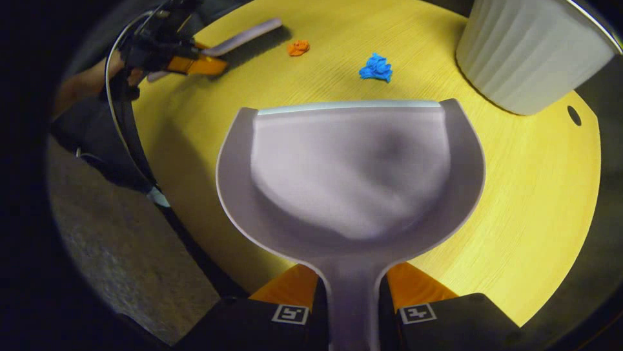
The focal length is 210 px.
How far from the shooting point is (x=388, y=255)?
0.388 ft

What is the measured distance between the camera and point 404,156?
0.157m

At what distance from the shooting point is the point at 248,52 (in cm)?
30.6

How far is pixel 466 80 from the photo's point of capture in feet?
0.699

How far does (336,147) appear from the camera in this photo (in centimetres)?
17.2

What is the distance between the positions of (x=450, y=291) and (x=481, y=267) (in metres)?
0.169

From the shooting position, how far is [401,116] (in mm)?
159

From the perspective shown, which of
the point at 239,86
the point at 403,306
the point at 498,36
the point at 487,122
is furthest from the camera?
the point at 239,86

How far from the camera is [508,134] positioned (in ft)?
0.596

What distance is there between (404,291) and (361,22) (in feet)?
1.484

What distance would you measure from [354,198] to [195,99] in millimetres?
355

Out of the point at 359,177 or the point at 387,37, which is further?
the point at 387,37

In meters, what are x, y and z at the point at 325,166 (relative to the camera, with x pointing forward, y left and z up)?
(0.172, -0.012, 0.009)

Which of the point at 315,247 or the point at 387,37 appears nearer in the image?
the point at 315,247

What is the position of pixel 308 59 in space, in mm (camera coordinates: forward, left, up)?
(285, 13, 209)

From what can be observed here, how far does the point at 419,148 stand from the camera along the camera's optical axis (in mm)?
154

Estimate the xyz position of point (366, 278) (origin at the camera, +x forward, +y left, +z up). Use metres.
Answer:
(0.102, -0.028, -0.068)

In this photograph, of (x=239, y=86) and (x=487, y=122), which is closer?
(x=487, y=122)

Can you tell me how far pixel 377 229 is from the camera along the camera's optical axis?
150 millimetres

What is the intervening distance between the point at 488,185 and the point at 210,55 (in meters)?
0.463

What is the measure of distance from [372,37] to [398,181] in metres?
0.299

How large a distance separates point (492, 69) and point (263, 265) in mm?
405

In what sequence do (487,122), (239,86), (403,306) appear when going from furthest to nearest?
1. (239,86)
2. (487,122)
3. (403,306)
